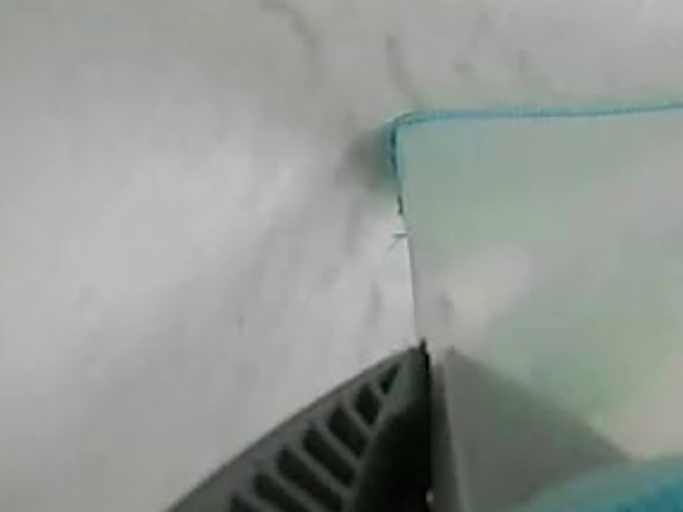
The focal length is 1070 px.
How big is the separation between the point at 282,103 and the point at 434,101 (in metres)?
0.039

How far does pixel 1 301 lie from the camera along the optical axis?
0.949 ft

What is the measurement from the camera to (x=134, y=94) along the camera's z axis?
0.286 m

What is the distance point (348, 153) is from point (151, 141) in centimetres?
5.1

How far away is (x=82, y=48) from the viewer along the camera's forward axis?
28.8 centimetres

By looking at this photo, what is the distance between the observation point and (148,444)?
0.284m

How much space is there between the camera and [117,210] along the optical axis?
0.286m

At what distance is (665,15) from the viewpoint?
0.875ft

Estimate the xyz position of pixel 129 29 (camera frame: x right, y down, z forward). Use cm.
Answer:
(-5.5, -5.9, 28.6)

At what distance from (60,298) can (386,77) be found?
10.0 cm

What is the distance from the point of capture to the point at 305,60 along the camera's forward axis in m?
0.280

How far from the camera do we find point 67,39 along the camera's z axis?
11.36 inches

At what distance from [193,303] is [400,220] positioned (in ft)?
0.185

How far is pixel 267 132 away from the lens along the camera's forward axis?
0.281 metres

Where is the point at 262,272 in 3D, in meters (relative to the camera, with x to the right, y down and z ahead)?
(-0.020, 0.004, 0.280)

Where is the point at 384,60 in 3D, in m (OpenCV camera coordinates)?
(0.011, -0.051, 0.277)

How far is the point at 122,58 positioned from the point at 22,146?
34 millimetres
